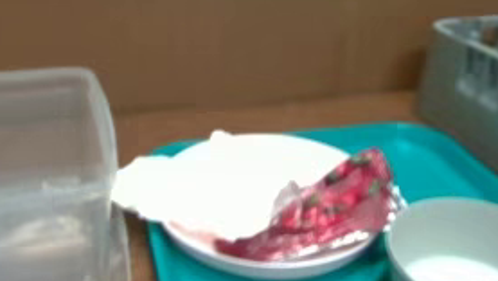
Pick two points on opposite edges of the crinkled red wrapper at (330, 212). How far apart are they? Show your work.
Real size ≈ 11.8 cm
Endpoints: (244, 258), (393, 179)
Size in the image = √((393 − 244)² + (258 − 179)²) = 169 px
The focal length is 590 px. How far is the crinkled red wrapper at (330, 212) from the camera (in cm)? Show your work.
Distance from the camera = focal length × real size / size in the image = 590 × 11.8 / 169 = 41.2 cm
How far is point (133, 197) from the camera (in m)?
0.435
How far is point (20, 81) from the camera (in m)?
0.452
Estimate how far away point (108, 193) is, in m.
0.322
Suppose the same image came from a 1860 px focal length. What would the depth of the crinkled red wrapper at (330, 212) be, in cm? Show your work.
Distance from the camera = focal length × real size / size in the image = 1860 × 11.8 / 169 = 129.9 cm
